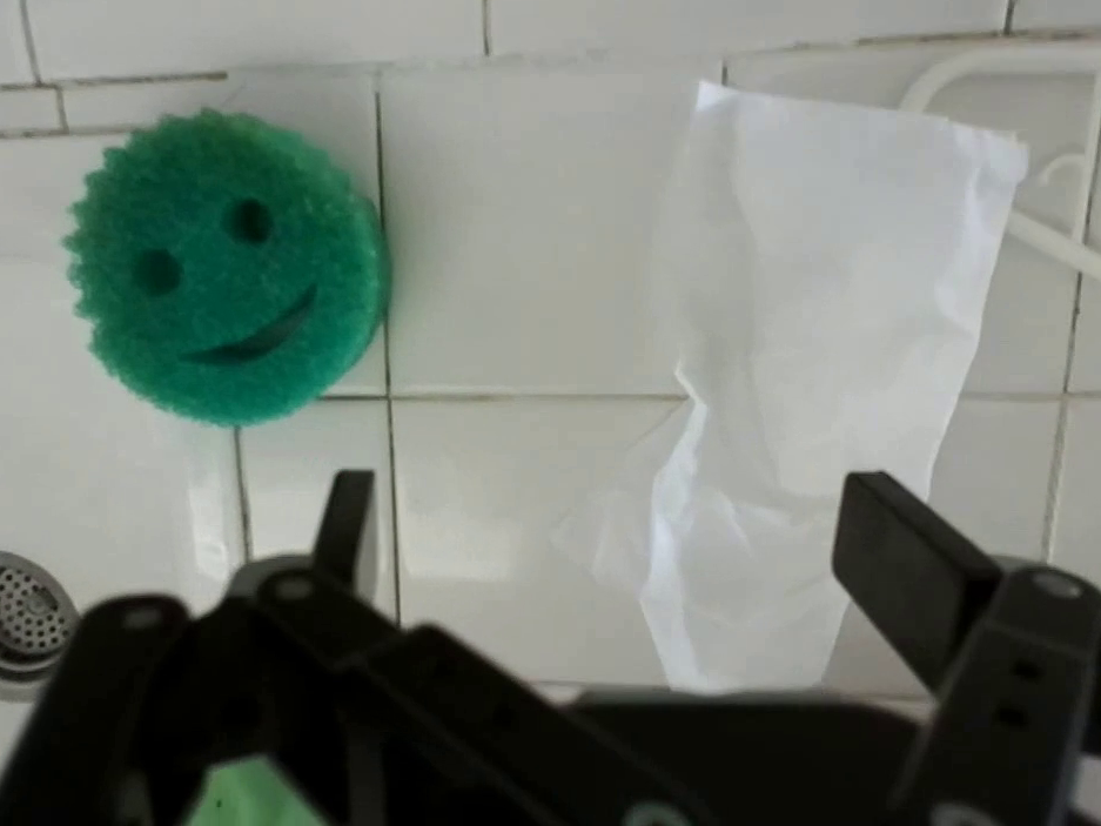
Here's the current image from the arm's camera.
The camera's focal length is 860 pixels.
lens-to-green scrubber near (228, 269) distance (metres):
0.262
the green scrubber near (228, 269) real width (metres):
0.097
